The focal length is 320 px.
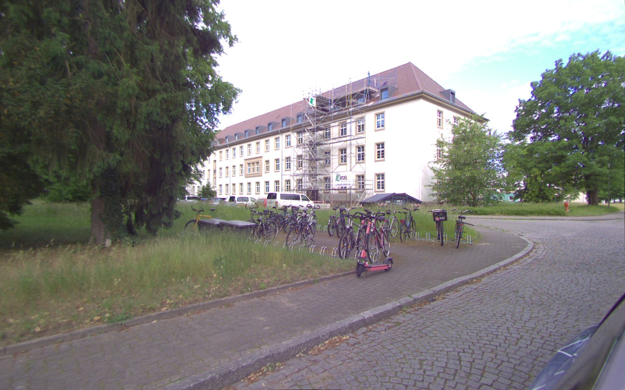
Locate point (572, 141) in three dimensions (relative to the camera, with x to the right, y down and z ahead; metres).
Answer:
(27.76, -5.09, 34.00)

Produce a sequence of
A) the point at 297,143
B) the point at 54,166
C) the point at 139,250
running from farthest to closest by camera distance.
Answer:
the point at 297,143, the point at 139,250, the point at 54,166

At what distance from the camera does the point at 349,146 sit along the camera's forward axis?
4139 centimetres

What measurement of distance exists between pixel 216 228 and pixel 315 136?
38875mm

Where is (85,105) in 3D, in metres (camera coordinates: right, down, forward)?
(-4.04, -1.50, 5.86)

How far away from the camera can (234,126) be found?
3084 inches

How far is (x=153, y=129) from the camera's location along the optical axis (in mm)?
7724

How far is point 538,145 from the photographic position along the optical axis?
1483 inches

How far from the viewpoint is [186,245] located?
7.08 meters

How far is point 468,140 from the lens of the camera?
31.5m

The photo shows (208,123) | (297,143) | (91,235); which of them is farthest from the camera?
(297,143)

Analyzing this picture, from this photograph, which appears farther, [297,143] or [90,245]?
[297,143]

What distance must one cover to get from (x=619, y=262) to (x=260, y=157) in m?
52.3

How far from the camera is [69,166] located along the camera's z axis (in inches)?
238

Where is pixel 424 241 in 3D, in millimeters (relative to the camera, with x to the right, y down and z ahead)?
(3834, 1601, 10669)

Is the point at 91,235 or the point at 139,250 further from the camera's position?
the point at 91,235

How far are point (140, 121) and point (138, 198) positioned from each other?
2.95 metres

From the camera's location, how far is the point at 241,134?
6562 cm

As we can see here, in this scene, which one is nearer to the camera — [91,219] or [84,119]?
[84,119]

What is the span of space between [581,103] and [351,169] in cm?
2486

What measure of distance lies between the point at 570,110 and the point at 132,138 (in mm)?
47963

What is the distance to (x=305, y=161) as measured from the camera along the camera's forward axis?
4783cm

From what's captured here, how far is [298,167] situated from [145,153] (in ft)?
132
